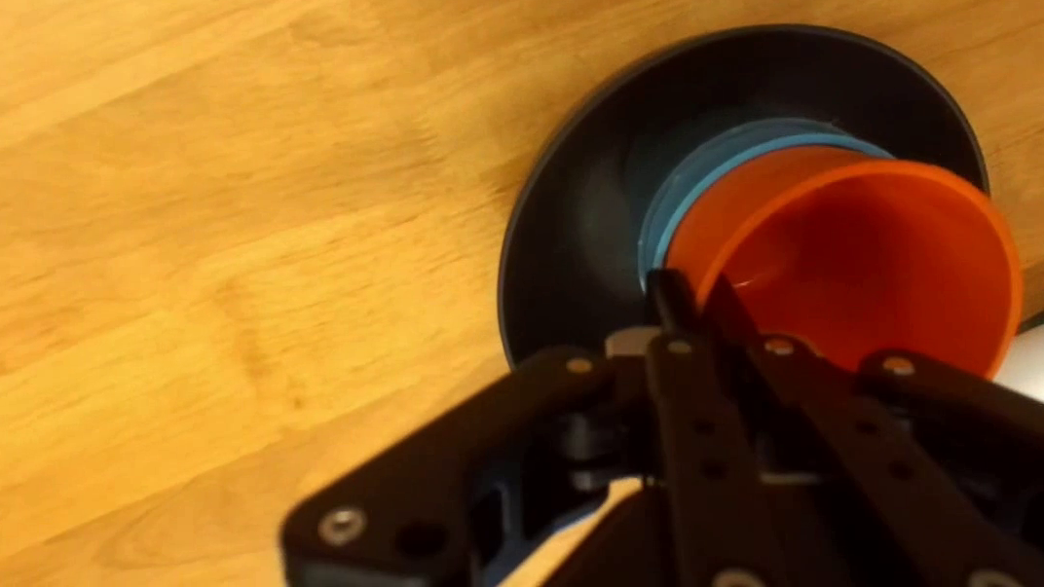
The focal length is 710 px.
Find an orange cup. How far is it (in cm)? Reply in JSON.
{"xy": [856, 242], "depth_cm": 21.7}
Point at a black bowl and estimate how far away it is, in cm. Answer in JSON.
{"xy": [808, 72], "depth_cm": 23.3}
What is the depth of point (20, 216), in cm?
25.9
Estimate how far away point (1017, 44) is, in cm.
29.0
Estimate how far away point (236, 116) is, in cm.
25.5
